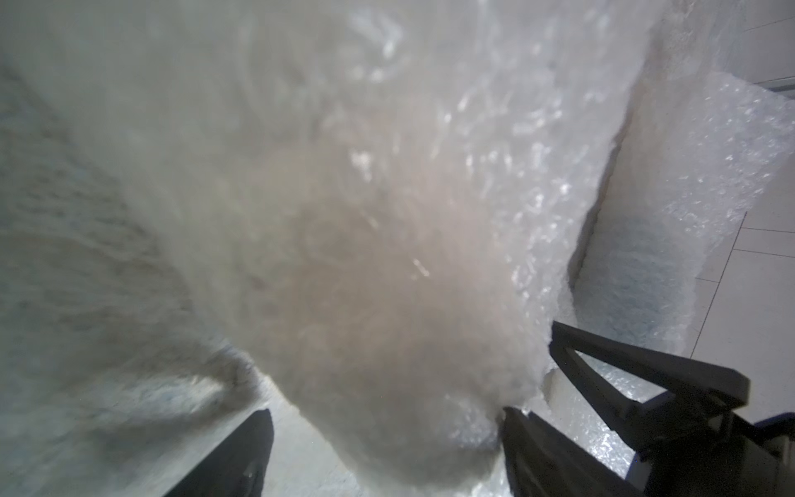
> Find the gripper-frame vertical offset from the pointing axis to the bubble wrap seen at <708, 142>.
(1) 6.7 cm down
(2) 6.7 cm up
2
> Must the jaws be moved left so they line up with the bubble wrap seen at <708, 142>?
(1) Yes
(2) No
2
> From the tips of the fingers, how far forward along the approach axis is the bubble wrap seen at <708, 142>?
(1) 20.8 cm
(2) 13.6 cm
2
